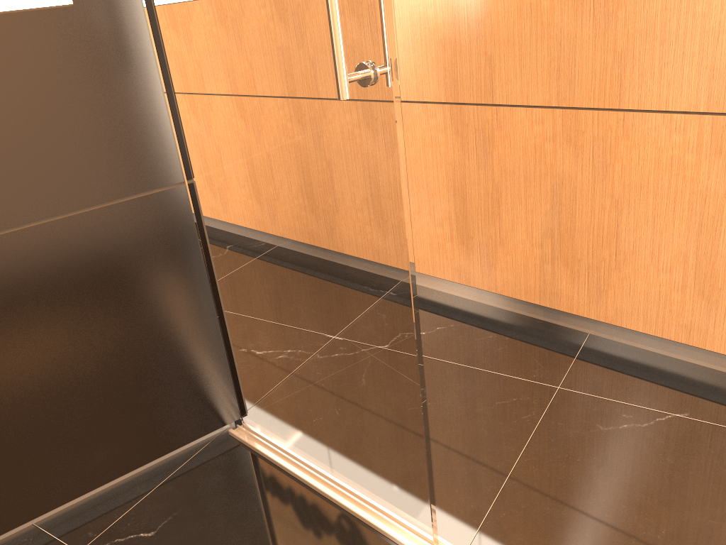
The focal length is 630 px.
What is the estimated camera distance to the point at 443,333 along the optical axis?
9.02 feet

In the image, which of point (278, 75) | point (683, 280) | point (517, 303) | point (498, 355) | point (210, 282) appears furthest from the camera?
point (517, 303)

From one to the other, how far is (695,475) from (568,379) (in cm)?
57

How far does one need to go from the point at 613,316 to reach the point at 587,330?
0.19 metres

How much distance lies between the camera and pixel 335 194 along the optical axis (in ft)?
4.72

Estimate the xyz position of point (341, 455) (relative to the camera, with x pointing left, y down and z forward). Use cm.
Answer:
(6, 54, 186)

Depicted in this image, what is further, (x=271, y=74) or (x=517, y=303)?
(x=517, y=303)

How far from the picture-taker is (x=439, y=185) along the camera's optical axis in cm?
281

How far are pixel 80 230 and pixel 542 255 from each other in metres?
1.72

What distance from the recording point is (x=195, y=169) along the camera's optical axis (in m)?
1.83

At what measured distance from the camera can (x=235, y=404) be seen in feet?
7.32

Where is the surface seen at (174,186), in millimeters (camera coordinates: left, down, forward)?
(568, -257, 1891)

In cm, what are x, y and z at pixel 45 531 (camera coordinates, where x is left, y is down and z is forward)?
(98, 80, 194)

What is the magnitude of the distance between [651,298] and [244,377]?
1.49 m

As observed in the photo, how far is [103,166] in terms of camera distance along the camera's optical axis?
1.75m

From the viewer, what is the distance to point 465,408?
226cm

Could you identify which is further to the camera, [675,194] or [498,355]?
[498,355]

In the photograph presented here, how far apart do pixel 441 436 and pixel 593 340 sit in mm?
844

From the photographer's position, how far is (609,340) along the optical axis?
100 inches

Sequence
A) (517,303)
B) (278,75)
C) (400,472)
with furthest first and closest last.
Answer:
1. (517,303)
2. (400,472)
3. (278,75)

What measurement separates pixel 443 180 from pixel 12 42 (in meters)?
1.74

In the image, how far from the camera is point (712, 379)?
225cm

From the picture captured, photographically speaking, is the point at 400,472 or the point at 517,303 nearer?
the point at 400,472
